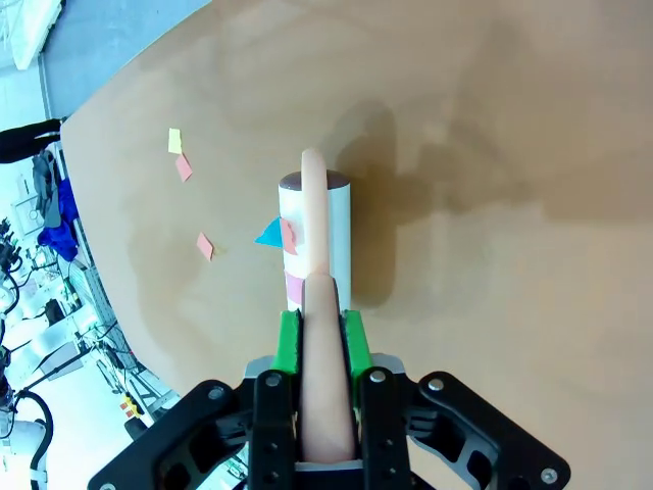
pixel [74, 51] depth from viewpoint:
99.5 inches
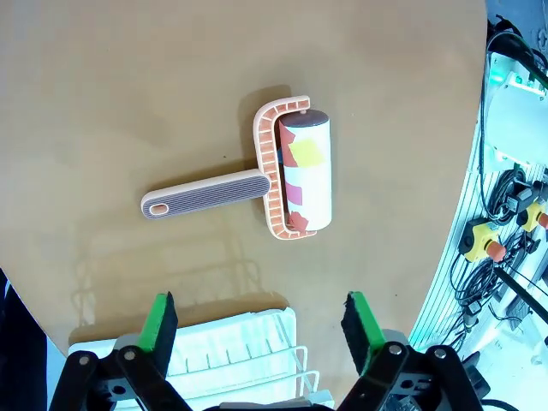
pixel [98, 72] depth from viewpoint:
7.7 inches
